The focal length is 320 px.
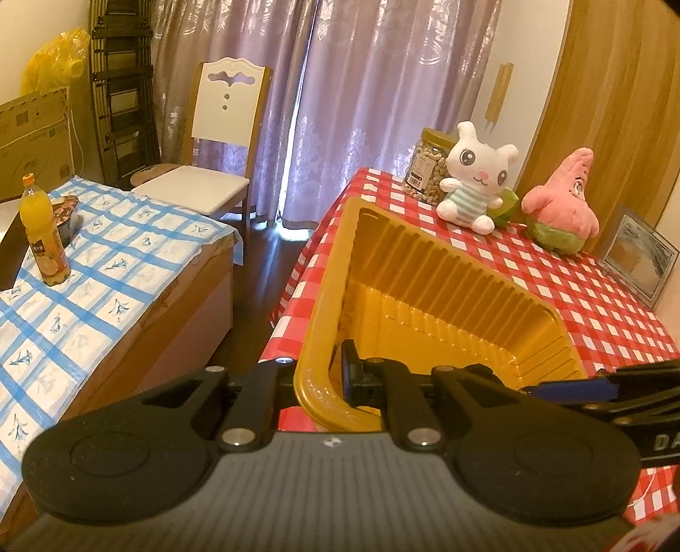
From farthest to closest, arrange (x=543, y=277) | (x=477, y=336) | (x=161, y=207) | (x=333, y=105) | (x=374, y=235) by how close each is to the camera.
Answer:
(x=333, y=105), (x=161, y=207), (x=543, y=277), (x=477, y=336), (x=374, y=235)

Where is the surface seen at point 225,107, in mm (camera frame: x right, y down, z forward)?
(-465, -708, 1202)

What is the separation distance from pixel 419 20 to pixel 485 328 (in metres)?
1.445

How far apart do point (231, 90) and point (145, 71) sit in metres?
0.852

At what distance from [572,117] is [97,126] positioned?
77.01 inches

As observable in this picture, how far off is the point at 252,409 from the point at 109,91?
195.4 cm

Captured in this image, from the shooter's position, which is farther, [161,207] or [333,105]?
[333,105]

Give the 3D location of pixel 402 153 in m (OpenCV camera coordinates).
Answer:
(0.343, -0.569, 1.462)

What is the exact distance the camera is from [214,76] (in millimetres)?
1147

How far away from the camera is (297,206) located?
1.688 metres

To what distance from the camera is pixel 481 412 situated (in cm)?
6.3

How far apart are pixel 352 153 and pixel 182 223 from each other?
3.074 ft

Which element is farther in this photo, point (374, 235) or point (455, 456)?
point (374, 235)

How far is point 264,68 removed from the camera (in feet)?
3.623

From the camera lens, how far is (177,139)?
1.643m

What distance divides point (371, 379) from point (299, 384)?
2.5 centimetres

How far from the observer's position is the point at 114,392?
50.1 cm

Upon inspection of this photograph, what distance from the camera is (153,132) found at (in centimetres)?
165.1

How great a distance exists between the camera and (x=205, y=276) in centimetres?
82.6

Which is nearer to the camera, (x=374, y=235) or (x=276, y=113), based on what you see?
(x=374, y=235)

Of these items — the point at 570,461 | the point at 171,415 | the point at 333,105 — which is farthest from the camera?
the point at 333,105

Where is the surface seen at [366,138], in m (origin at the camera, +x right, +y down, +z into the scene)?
(0.167, -0.631, 1.438)

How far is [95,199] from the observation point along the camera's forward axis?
859 mm
